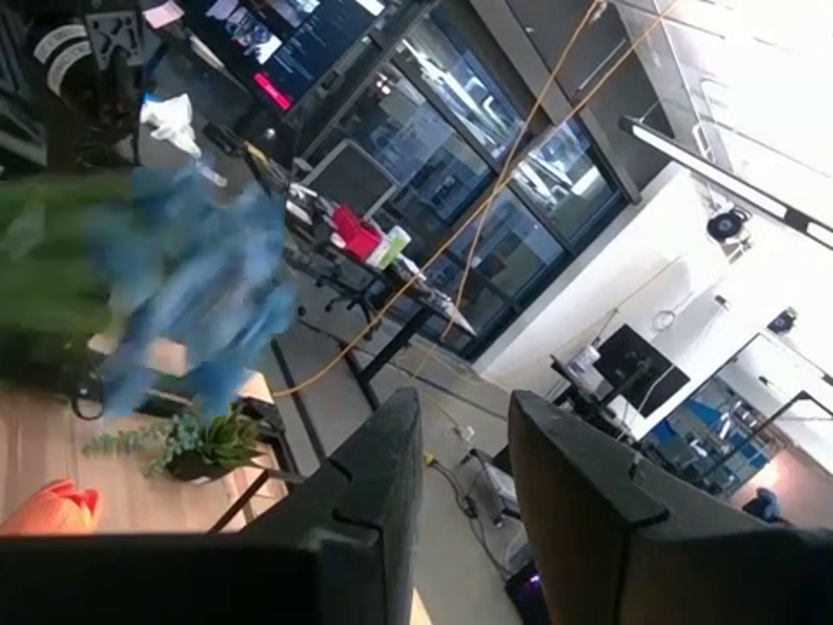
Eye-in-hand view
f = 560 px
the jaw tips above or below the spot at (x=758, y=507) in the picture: Above
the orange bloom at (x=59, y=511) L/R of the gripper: Left
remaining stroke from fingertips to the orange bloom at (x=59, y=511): 6 cm
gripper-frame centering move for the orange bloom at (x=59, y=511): Left 14 cm / down 8 cm
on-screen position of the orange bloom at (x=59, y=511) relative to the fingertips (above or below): Below
